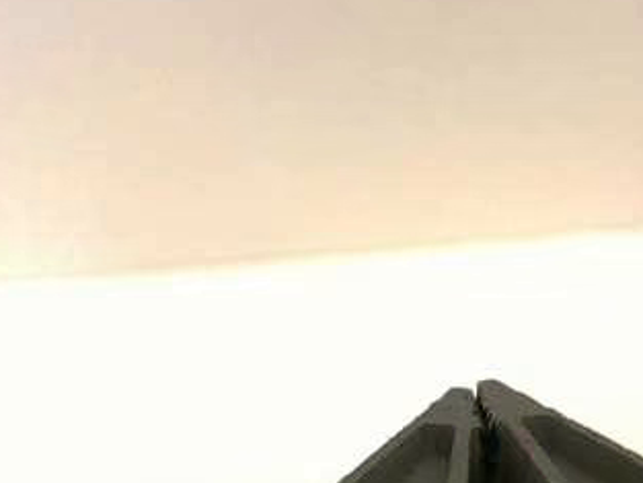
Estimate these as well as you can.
Depth to pixel (391, 245), please. Measure in centimetres. No need to be exact. Reply in plain English.
Answer:
Pixel (391, 245) appears at a camera distance of 71 centimeters.
How far from the camera would you say pixel (418, 9) is? Measure in centimetres. No need to be exact. Reply in plain English.
Answer:
From the lens, pixel (418, 9) is about 59 centimeters away.
Find the depth of pixel (379, 5). Measure in centimetres. No need to be exact. Reply in plain English.
Answer:
Seen from the camera, pixel (379, 5) lies at a depth of 58 centimeters.
What depth would a depth sensor at the camera report for pixel (148, 284)? Measure in centimetres. No need to be exact. Reply in plain English.
Answer:
The range from the camera to pixel (148, 284) is 71 centimeters.
How much distance lies between pixel (148, 284) and pixel (477, 19), point to point? Measure in centimetres. No need to be exact. Reply in plain English.
Answer:
Going straight from pixel (148, 284) to pixel (477, 19) covers 32 centimeters.
Guess how far pixel (588, 75) is from the lens. Measure in centimetres. No need to be exact. Reply in plain English.
Answer:
The distance from the camera to pixel (588, 75) is 63 centimeters.
How far is pixel (477, 19) from where the picture was taken? Measure in centimetres. No need to be exact. Reply in plain English.
Answer:
The distance from the camera to pixel (477, 19) is 60 centimeters.
